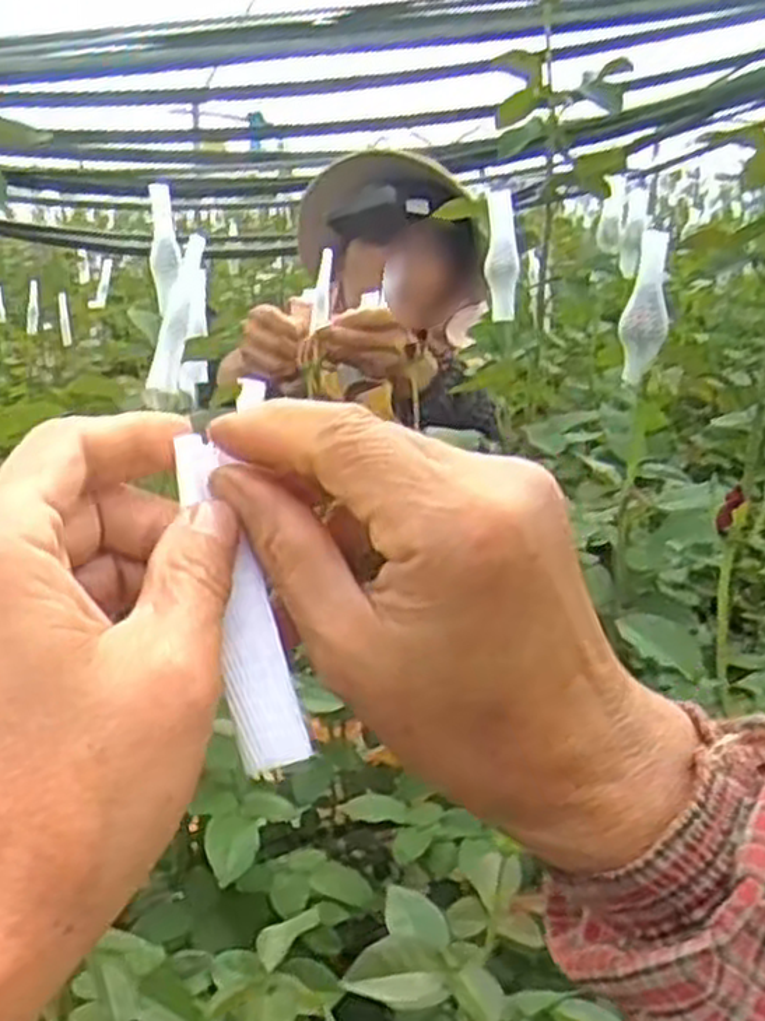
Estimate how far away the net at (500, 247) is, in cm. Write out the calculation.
Edges: (503, 187), (502, 322)
Actual size ≈ 10.7 cm
Apparent size = √((503 − 502)² + (322 − 187)²) = 135 px
Focal length ≈ 1050 px
Distance = focal length × actual size ÷ apparent size = 1050 × 10.7 ÷ 135 = 83.2 cm
